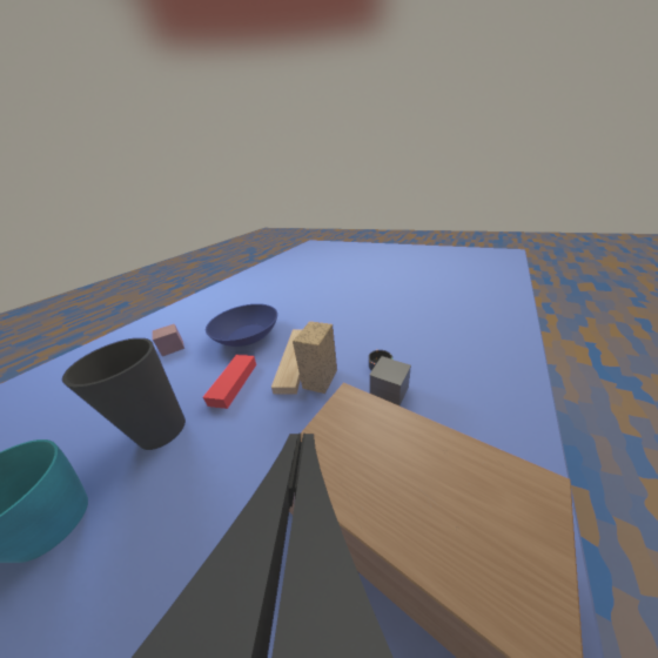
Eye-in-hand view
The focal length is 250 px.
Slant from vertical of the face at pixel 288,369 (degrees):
90
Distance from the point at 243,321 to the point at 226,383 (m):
0.184
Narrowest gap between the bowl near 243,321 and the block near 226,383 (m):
0.022
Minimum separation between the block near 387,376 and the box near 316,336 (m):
0.056
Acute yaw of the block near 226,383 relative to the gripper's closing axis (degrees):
77
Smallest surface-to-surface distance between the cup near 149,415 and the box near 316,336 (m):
0.141
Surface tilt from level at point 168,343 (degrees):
90
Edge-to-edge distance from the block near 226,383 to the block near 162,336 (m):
0.130
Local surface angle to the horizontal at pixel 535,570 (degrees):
0
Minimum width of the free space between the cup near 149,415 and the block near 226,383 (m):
0.026
